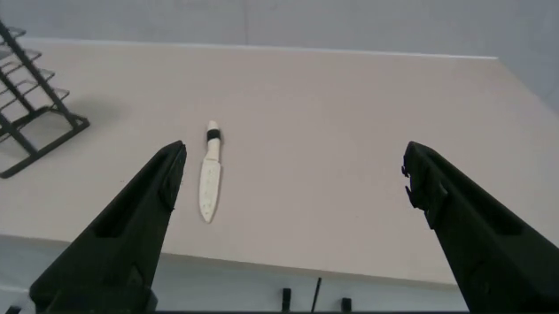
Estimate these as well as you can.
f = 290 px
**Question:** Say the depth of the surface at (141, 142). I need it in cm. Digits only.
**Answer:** 45.6

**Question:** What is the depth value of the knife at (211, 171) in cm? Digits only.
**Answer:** 40.5

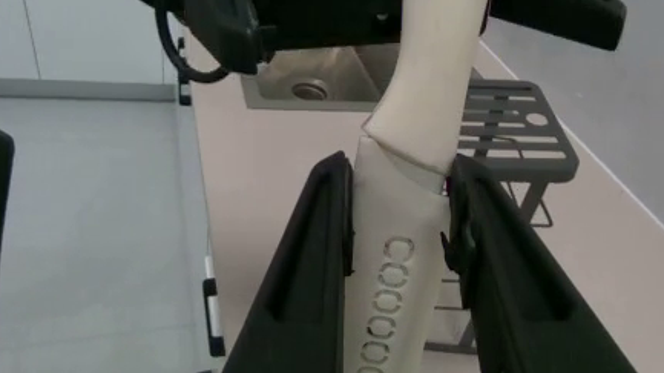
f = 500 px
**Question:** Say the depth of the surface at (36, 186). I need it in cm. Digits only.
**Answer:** 157.3

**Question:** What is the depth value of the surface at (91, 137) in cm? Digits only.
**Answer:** 173.7

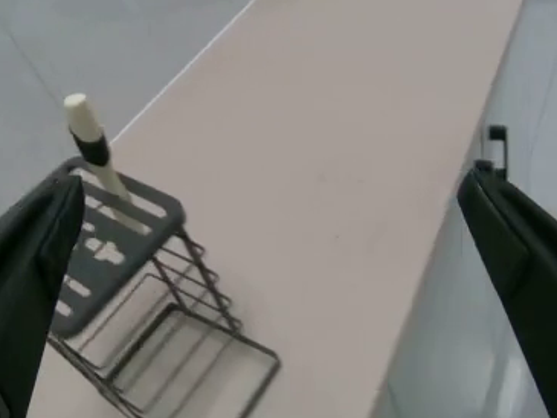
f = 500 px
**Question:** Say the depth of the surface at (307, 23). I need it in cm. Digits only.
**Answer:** 105.0

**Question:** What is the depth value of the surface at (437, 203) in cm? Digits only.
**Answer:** 53.2

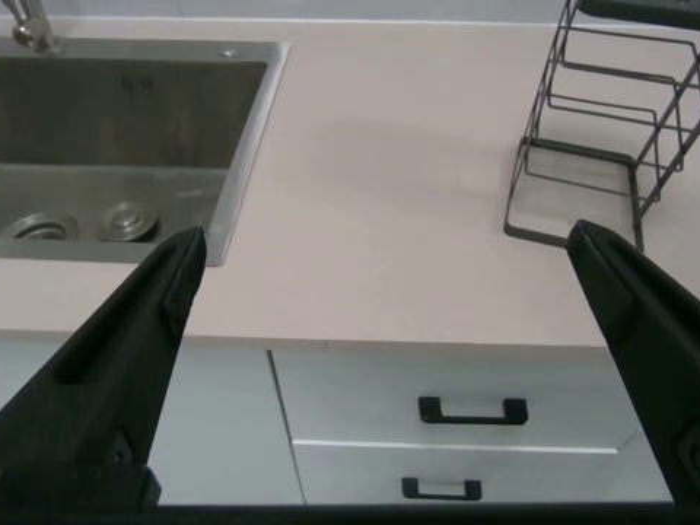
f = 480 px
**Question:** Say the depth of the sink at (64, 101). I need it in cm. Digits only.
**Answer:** 66.5

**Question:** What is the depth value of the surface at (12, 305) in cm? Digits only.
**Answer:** 35.4

